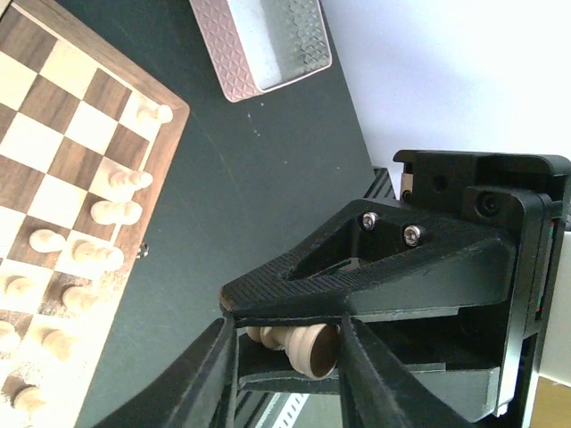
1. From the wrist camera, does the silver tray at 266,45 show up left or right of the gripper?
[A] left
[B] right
[A] left
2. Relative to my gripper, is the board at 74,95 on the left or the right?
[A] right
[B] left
[B] left
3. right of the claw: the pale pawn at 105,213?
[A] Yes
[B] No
[B] No
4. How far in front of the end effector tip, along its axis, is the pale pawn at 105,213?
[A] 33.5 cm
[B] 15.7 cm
[B] 15.7 cm
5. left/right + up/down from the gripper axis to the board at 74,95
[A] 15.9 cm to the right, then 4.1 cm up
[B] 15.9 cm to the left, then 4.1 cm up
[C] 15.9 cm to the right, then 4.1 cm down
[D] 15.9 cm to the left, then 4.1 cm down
[B] 15.9 cm to the left, then 4.1 cm up
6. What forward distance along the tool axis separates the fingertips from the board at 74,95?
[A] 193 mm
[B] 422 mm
[A] 193 mm
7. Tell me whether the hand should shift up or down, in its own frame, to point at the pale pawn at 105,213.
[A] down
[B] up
[A] down
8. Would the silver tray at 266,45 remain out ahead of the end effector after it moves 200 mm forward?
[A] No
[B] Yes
[B] Yes
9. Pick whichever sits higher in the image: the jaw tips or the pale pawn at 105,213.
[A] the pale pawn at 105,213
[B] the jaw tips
[A] the pale pawn at 105,213
